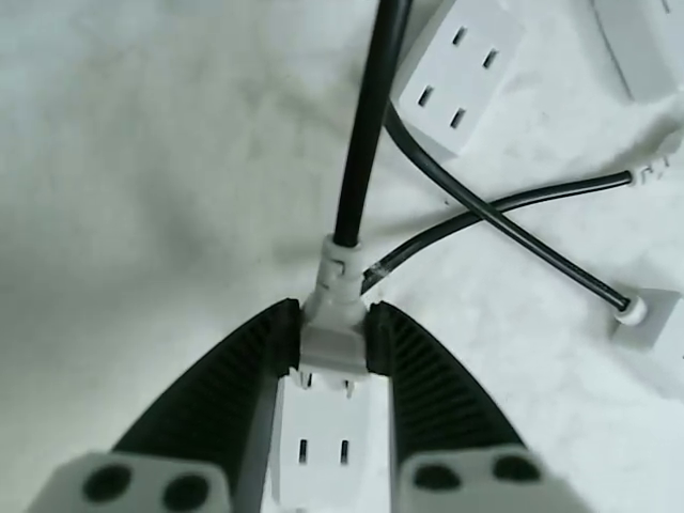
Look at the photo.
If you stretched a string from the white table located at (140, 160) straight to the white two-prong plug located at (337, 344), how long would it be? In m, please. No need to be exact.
Approximately 0.07 meters
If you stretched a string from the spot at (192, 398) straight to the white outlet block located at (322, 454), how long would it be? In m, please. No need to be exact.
Approximately 0.07 meters
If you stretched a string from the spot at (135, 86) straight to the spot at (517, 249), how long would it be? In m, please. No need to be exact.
Approximately 0.13 meters
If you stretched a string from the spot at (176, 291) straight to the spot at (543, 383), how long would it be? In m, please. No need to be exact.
Approximately 0.13 meters
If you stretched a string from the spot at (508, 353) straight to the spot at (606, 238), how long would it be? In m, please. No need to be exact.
Approximately 0.05 meters
